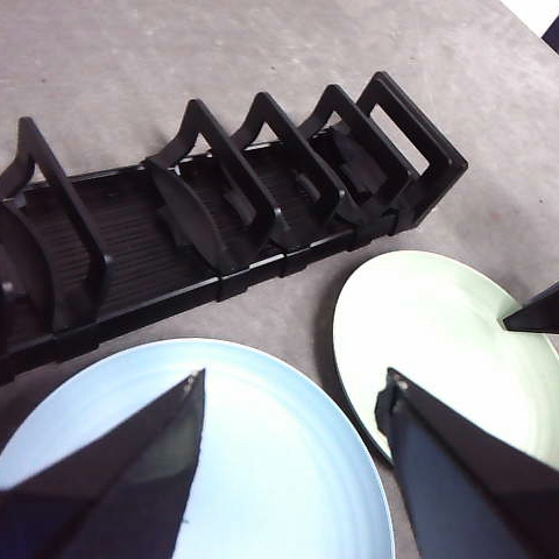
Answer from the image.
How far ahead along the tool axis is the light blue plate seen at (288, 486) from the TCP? Estimated 12.6 cm.
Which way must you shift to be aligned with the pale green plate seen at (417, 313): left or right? It's right for the pale green plate seen at (417, 313).
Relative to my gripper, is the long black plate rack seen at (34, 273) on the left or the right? Left, as far as I can tell.
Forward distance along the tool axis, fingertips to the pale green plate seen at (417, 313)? Around 26.8 cm to go.
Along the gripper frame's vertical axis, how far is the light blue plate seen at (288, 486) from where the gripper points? The up/down move of the end effector in its own frame that lines it up with the light blue plate seen at (288, 486) is 14.3 cm down.
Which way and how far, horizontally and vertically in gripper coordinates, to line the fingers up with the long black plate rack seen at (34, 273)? To center the long black plate rack seen at (34, 273) on the tool axis, the gripper moves 14.7 cm to the left and 2.9 cm down.
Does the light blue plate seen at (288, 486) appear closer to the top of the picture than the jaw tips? No.
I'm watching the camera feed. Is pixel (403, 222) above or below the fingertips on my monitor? In the image, pixel (403, 222) is above the fingertips.
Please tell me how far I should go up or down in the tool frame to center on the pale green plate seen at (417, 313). For the arm to point straight at the pale green plate seen at (417, 313), its up/down shift in the tool frame is 10.0 cm down.
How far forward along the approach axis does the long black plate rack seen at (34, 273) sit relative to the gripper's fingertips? Still 16.6 cm.
